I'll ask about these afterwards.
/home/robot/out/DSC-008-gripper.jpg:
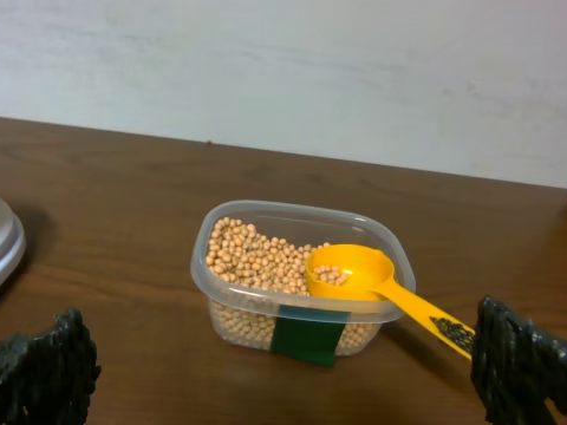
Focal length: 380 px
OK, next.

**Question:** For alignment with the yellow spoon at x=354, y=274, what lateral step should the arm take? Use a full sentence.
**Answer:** The left/right displacement of the yellow spoon at x=354, y=274 relative to the tool tip is 64 mm right.

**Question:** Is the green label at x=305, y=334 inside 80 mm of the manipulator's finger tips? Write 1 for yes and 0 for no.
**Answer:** 0

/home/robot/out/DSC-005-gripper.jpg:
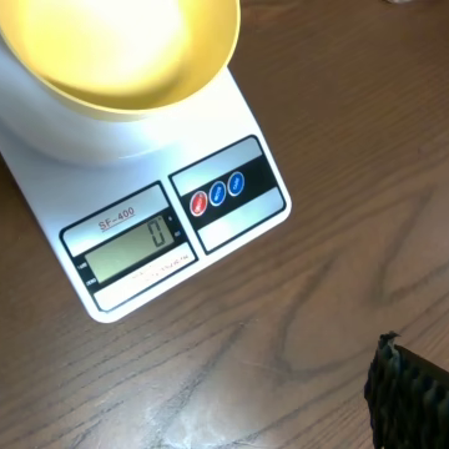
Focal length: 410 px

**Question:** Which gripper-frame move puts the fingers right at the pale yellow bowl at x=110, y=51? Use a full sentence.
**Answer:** To land the fingertips on the pale yellow bowl at x=110, y=51, translate the gripper 39 mm left, 60 mm up and 172 mm forward.

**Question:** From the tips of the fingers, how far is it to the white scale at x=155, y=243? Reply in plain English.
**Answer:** Distance from the fingertips to the white scale at x=155, y=243: 151 mm.

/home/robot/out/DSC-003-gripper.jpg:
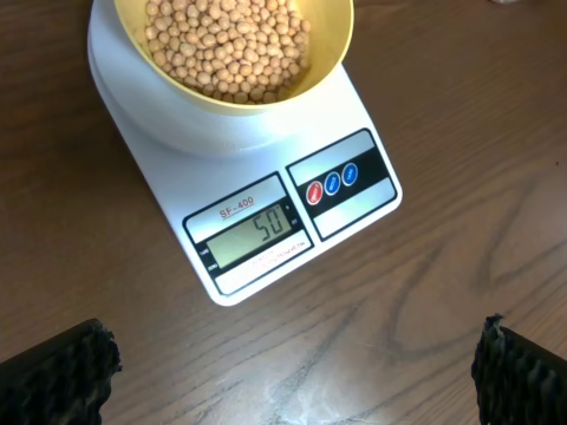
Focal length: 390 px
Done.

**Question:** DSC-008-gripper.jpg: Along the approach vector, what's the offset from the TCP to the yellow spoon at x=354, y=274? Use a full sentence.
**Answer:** The forward distance from the fingertips along the tool axis to the yellow spoon at x=354, y=274 is 187 mm.

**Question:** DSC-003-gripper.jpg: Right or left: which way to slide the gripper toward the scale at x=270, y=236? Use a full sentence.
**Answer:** To bring the tool in line with the scale at x=270, y=236, nudge it left.

